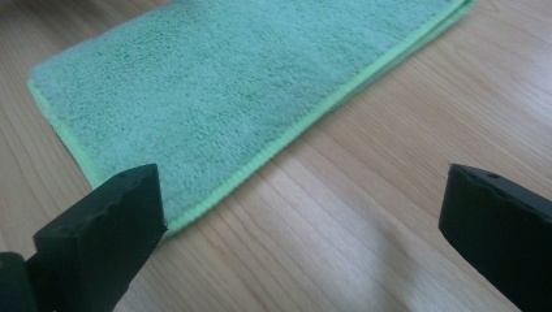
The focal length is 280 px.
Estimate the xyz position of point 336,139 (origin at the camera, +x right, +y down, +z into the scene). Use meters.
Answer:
(0.031, -0.008, 0.142)

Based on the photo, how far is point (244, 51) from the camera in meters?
0.162

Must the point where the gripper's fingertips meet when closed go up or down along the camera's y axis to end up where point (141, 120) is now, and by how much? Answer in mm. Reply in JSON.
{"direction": "up", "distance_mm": 25}

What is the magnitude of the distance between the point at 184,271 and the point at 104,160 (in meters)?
0.066

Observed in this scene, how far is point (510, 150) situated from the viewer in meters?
0.136

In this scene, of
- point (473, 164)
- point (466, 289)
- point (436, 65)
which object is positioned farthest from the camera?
point (436, 65)

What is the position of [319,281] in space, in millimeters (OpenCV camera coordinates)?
(17, 50, 111)

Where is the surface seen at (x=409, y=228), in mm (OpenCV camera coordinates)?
(57, 31, 120)

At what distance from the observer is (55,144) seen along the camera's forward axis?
0.148 m

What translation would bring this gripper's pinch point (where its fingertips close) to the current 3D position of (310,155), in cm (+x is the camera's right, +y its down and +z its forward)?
(0.8, -0.7, 2.6)

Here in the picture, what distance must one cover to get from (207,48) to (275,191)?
95mm

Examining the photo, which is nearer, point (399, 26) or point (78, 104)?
point (78, 104)

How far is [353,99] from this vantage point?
15.4cm

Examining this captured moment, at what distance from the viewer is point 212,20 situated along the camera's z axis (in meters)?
0.175

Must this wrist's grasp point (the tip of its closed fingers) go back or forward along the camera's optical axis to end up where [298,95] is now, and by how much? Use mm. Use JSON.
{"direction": "forward", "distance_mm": 33}

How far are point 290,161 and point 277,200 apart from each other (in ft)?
0.068

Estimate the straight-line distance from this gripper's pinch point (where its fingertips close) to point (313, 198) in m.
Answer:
0.022

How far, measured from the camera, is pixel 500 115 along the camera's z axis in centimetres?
14.6

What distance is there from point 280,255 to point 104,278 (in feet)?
0.228

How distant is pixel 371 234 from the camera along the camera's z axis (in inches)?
4.69

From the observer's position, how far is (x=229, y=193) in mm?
130

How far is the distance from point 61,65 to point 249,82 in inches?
4.29

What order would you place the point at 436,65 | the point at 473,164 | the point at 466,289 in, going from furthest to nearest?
the point at 436,65 → the point at 473,164 → the point at 466,289

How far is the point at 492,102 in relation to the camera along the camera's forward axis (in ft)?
0.491

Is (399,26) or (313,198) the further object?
(399,26)

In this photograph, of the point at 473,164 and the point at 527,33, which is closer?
the point at 473,164

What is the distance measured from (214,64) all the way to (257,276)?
4.44 inches
